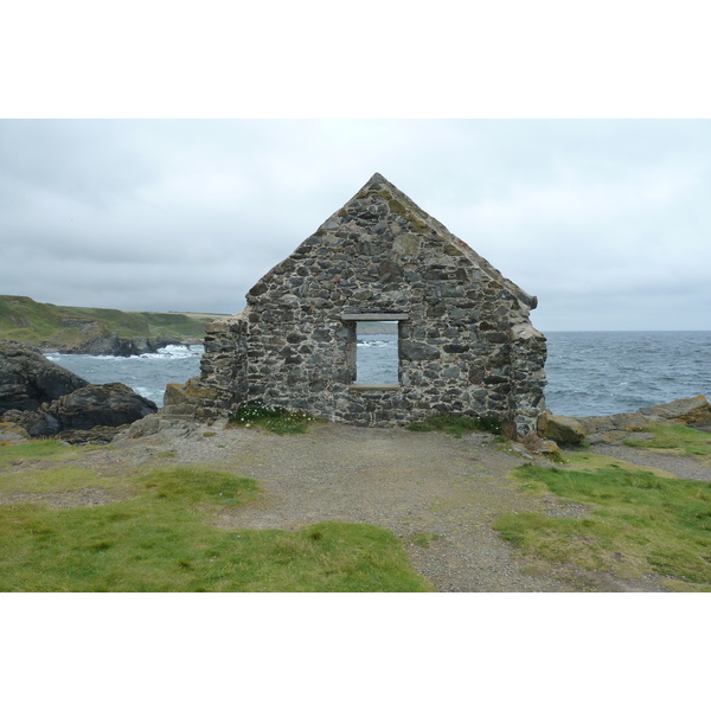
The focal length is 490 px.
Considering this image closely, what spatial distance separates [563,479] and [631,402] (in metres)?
25.8

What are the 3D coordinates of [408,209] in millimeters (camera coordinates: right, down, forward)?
(1311, -3638, 12070)

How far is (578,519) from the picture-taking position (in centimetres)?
650

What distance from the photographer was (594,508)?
694 cm

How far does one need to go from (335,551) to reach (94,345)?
83.1m

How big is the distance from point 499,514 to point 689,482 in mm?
4280

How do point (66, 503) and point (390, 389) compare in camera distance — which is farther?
point (390, 389)

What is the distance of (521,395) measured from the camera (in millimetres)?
10477

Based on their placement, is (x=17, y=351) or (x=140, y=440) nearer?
(x=140, y=440)

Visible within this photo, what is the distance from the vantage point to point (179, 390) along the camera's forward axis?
11.9 meters

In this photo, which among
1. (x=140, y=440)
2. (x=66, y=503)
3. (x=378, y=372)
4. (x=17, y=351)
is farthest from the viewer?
(x=378, y=372)

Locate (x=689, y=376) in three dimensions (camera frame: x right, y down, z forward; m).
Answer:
(30.46, 1.89, 44.34)

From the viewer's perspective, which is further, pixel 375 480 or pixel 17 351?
pixel 17 351

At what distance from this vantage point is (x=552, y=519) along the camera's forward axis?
638 cm

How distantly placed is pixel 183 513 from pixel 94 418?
13233mm

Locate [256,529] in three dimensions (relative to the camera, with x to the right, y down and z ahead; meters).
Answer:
(-1.23, 2.16, 6.04)

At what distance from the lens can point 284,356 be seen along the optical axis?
12.5 m

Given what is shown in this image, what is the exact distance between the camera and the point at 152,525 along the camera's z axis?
5.94m

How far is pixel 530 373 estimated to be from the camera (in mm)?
10461

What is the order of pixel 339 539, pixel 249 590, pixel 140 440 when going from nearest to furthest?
pixel 249 590 < pixel 339 539 < pixel 140 440

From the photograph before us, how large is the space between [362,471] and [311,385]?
4157 millimetres

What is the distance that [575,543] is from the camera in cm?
570

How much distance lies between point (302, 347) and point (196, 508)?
20.4ft
